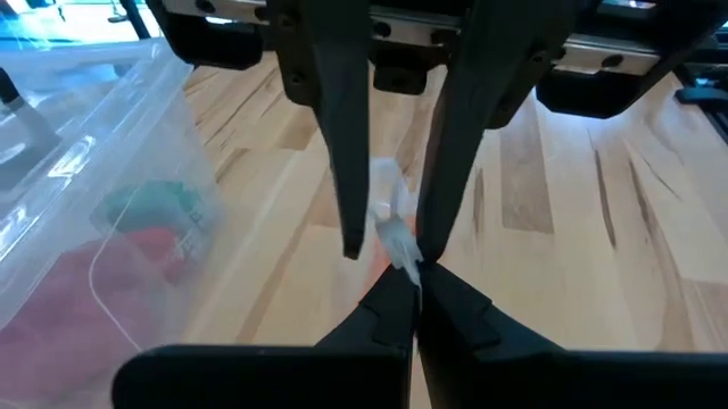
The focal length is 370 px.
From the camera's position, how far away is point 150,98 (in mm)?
233

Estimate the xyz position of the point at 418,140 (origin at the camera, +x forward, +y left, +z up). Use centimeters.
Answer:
(44.1, -6.1, 8.2)

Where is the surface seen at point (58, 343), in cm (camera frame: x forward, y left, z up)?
(21.0, 17.8, -7.8)

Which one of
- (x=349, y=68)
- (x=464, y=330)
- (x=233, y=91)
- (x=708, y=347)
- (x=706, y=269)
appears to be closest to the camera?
(x=464, y=330)

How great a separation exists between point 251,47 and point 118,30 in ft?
14.03

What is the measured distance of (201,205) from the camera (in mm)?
344

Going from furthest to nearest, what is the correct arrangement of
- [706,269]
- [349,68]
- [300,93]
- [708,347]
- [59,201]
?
1. [706,269]
2. [708,347]
3. [59,201]
4. [300,93]
5. [349,68]

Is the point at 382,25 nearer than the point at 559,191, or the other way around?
the point at 382,25

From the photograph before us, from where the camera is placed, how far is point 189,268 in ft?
1.02

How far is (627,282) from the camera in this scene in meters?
0.29

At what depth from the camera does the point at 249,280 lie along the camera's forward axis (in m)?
0.31

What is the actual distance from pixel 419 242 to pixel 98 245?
20.3 cm

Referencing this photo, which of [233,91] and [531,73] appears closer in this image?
[531,73]

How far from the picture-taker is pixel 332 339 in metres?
0.06

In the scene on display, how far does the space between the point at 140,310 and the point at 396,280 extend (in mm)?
244

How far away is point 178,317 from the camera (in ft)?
0.95

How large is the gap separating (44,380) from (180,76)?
21.1 centimetres

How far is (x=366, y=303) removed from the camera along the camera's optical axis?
0.239 feet

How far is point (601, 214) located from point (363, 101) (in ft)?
1.04

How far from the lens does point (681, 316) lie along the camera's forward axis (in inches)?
10.44

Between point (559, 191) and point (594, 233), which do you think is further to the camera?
point (559, 191)

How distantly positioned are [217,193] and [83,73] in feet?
0.48

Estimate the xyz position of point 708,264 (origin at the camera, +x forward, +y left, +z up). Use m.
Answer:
(0.293, -0.274, -0.045)
